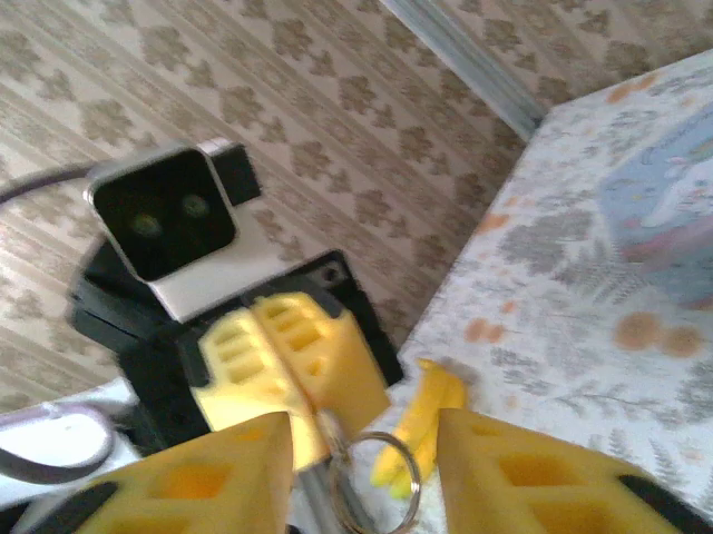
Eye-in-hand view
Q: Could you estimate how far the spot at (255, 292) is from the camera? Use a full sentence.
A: The spot at (255, 292) appears at a camera distance of 166mm.
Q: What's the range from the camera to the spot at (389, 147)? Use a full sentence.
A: The picture puts the spot at (389, 147) at a depth of 771mm.
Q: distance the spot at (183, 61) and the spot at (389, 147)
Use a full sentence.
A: The distance of the spot at (183, 61) from the spot at (389, 147) is about 356mm.
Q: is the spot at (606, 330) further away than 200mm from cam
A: Yes.
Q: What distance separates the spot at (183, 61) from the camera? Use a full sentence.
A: The spot at (183, 61) sits 658mm from the camera.
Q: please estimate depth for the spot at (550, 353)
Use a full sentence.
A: The picture puts the spot at (550, 353) at a depth of 455mm.
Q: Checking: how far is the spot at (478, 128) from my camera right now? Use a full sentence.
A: From the viewpoint of this photo, the spot at (478, 128) is 824mm away.
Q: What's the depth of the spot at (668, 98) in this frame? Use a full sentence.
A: The z-distance from the camera to the spot at (668, 98) is 534mm.
